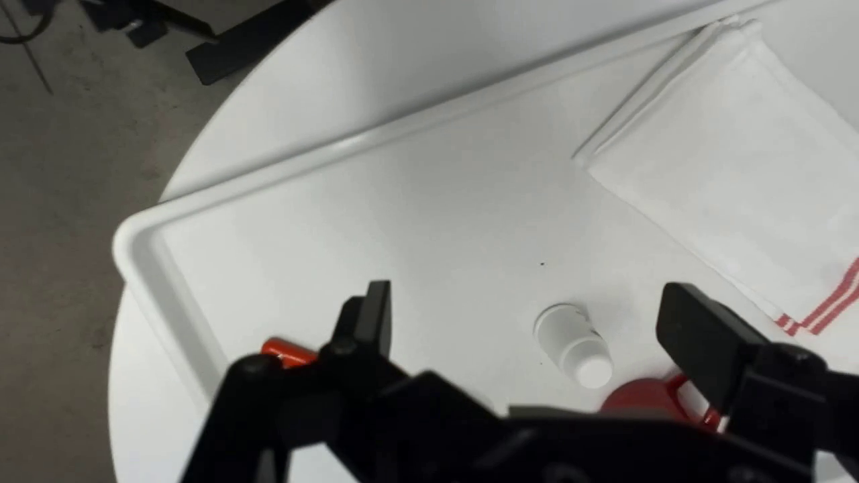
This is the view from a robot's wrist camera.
Would pulling the white shaker to the left bring it closer to the centre of the photo?

yes

Pushing it toward the image centre, which direction does the white shaker go: right or left?

left

